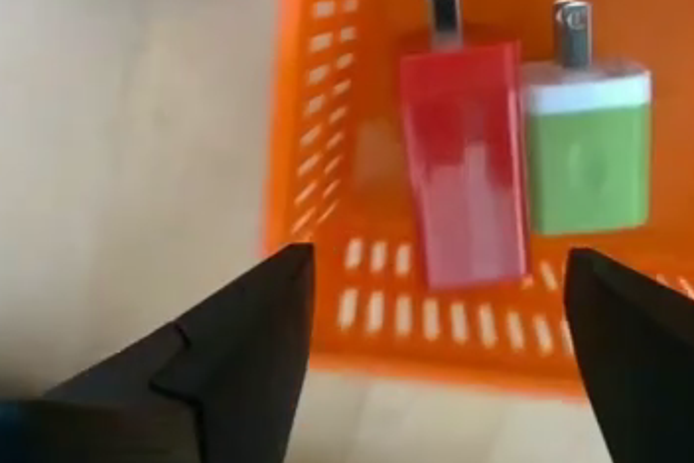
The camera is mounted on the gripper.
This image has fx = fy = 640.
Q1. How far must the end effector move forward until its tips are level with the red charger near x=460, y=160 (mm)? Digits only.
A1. 36

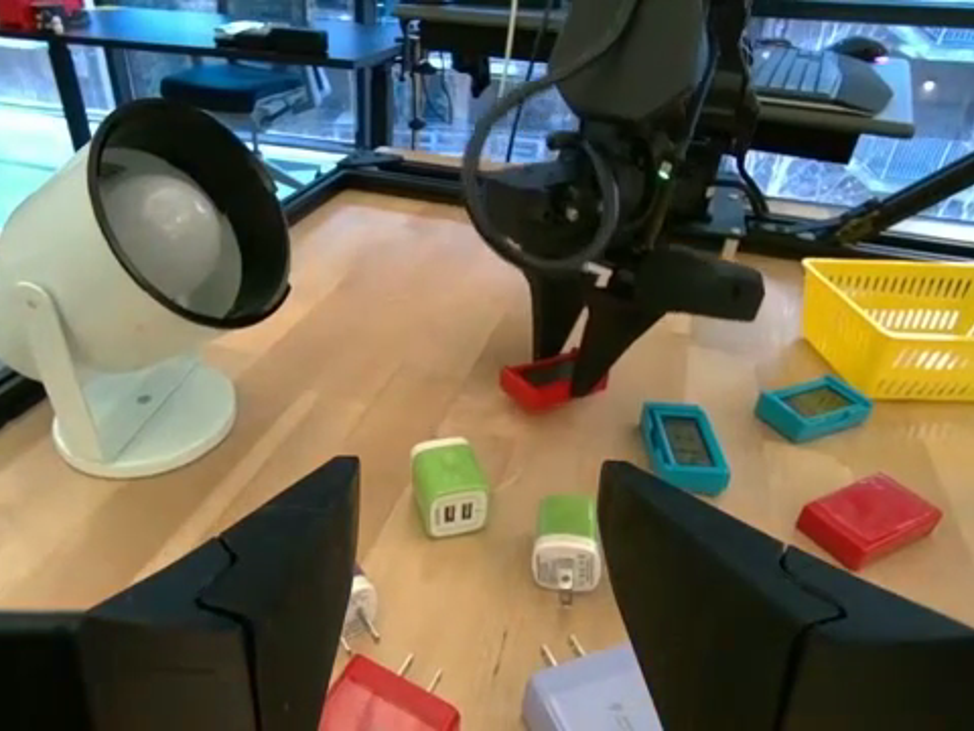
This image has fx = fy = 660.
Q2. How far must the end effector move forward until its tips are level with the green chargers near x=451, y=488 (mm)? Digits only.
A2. 182

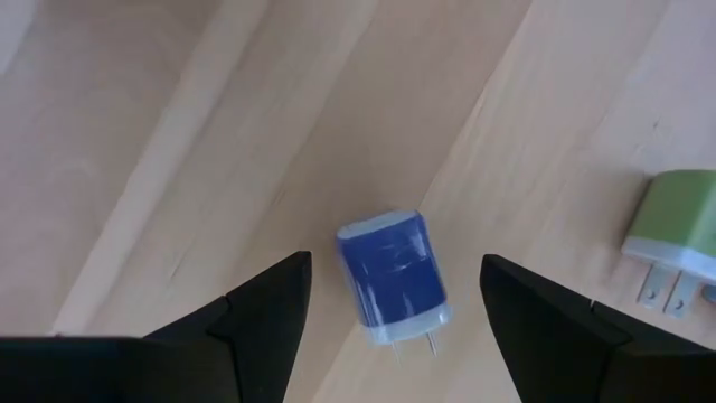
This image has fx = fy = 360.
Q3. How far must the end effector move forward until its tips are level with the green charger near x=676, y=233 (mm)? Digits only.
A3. 16

